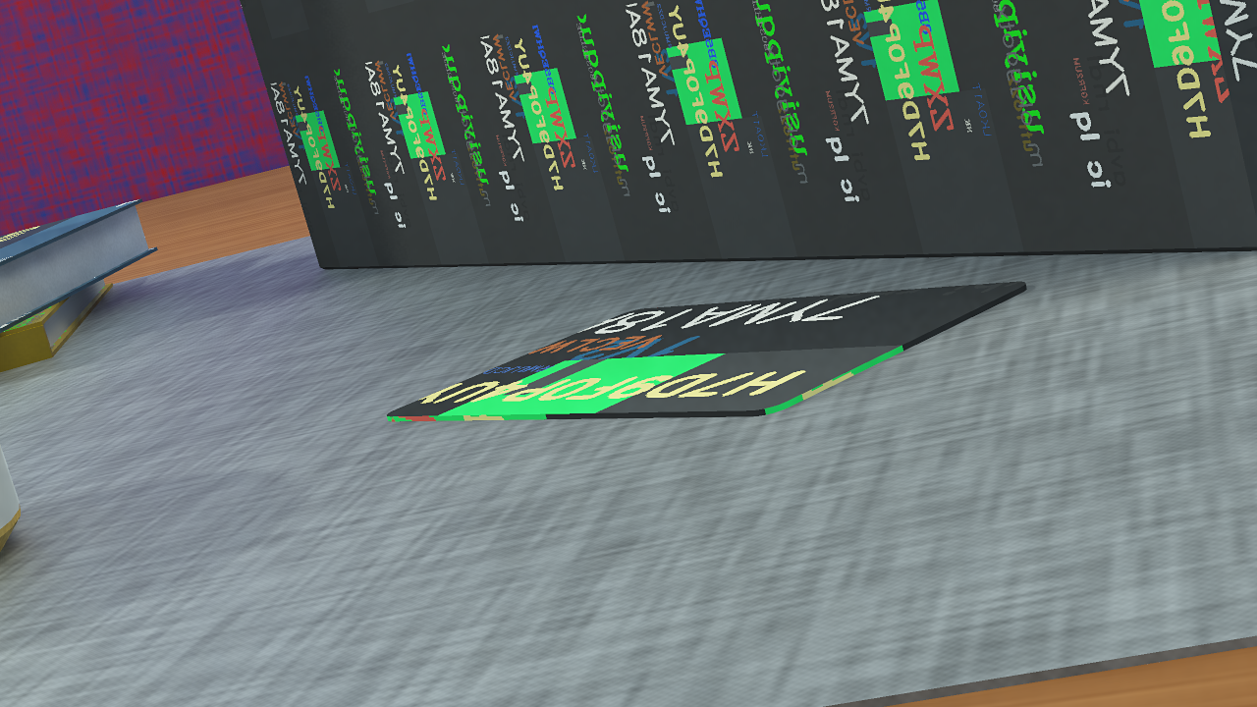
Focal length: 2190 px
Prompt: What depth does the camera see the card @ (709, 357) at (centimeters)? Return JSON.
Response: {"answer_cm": 31.0}

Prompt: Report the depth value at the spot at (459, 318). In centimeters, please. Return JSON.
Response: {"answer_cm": 41.6}

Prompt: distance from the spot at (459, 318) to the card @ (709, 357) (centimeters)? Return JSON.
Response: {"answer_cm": 11.4}

